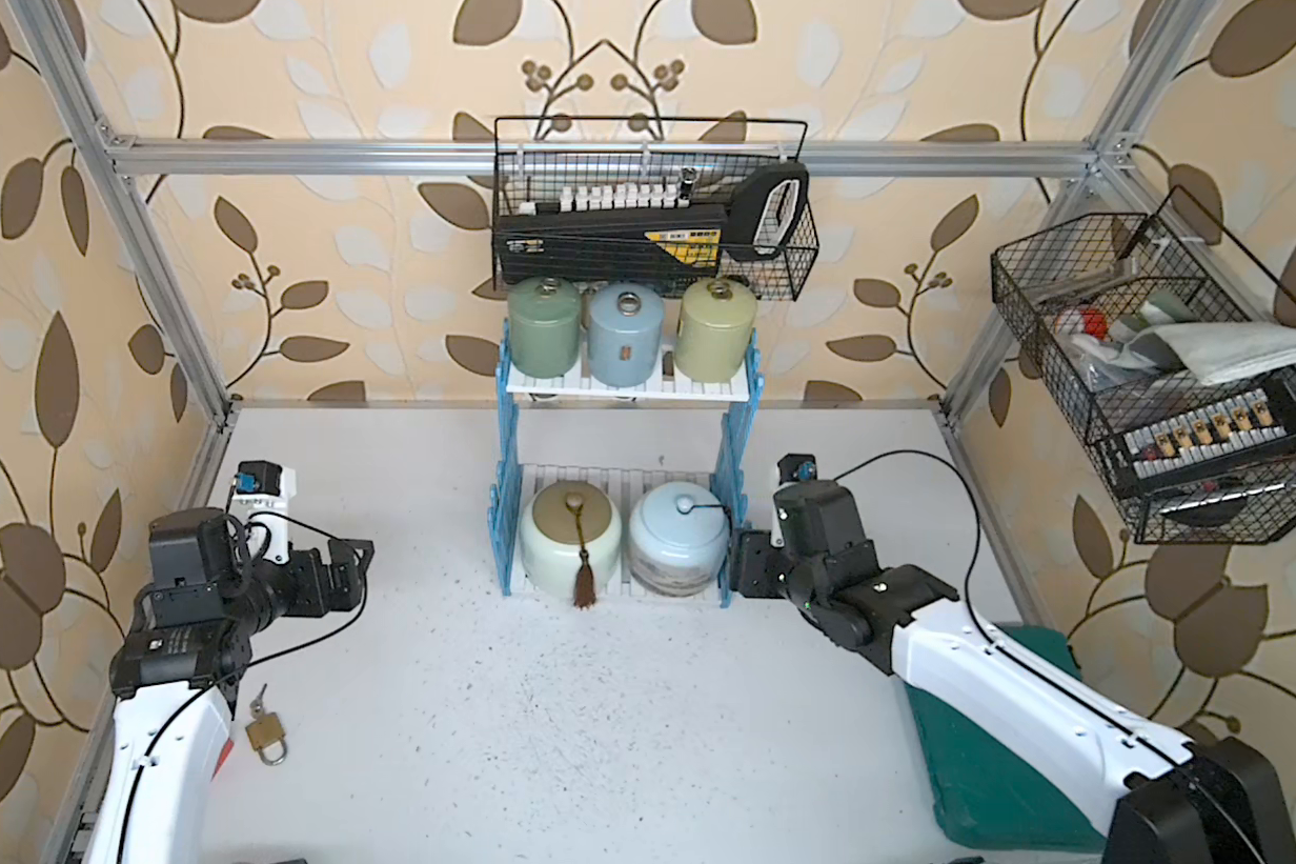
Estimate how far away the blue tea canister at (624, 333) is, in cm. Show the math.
Endpoints: (586, 333), (663, 333)
Actual span ≈ 8.1 cm
Span in the image = 663 - 586 = 77 px
Focal length ≈ 770 px
Depth = focal length * actual span / span in the image = 770 * 8.1 / 77 = 81.0 cm
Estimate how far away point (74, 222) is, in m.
0.912
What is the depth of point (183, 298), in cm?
111.7
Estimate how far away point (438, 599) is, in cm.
101.2
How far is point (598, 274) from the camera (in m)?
0.876
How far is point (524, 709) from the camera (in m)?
0.916
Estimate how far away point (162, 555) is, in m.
0.581
